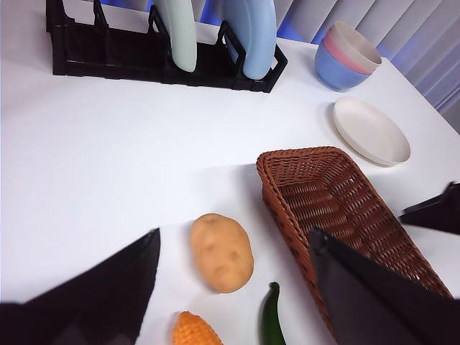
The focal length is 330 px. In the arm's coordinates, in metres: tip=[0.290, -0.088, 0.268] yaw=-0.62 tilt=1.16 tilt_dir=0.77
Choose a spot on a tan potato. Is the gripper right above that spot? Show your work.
Tan potato: at (219, 241)
Where the gripper would land: below the image
Offset right in the image ≈ 0.052 m
Offset up in the image ≈ 0.115 m
Image right, in the arm's axes = (cos(yaw), sin(yaw)) = (cos(-0.62), sin(-0.62)) = (0.814, -0.581)
Image up, in the arm's axes = (-sin(yaw), cos(yaw)) = (0.581, 0.814)
Move = offset right × image right + offset up × image up = 0.052 × (0.814, -0.581) + 0.115 × (0.581, 0.814) = (0.109, 0.063) m
New position = tip + move = (0.290, -0.088) + (0.109, 0.063) = (0.399, -0.025) m
Length of the move = √(0.109² + 0.063²) = 0.126 m
Lined up (within 0.02 m)? 0.126 ≥ 0.02, so no
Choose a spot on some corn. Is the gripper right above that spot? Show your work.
Corn: at (192, 330)
Where the gripper would land: below the image
Offset right in the image ≈ 0.037 m
Offset up in the image ≈ 0.030 m
Image right, in the arm's axes = (cos(yaw), sin(yaw)) = (cos(-0.62), sin(-0.62)) = (0.814, -0.581)
Image up, in the arm's axes = (-sin(yaw), cos(yaw)) = (0.581, 0.814)
Move = offset right × image right + offset up × image up = 0.037 × (0.814, -0.581) + 0.030 × (0.581, 0.814) = (0.048, 0.003) m
New position = tip + move = (0.290, -0.088) + (0.048, 0.003) = (0.338, -0.085) m
Length of the move = √(0.048² + 0.003²) = 0.048 m
Lined up (within 0.02 m)? 0.048 ≥ 0.02, so no
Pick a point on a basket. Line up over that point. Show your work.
Basket: at (315, 186)
Where the gripper would land: below the image
Offset right in the image ≈ 0.228 m
Offset up in the image ≈ 0.282 m
Image right, in the arm's axes = (cos(yaw), sin(yaw)) = (cos(-0.62), sin(-0.62)) = (0.814, -0.581)
Image up, in the arm's axes = (-sin(yaw), cos(yaw)) = (0.581, 0.814)
Move = offset right × image right + offset up × image up = 0.228 × (0.814, -0.581) + 0.282 × (0.581, 0.814) = (0.349, 0.097) m
New position = tip + move = (0.290, -0.088) + (0.349, 0.097) = (0.639, 0.009) m
Length of the move = √(0.349² + 0.097²) = 0.362 m
Lined up already (within 0.02 m)? 0.362 ≥ 0.02, so no
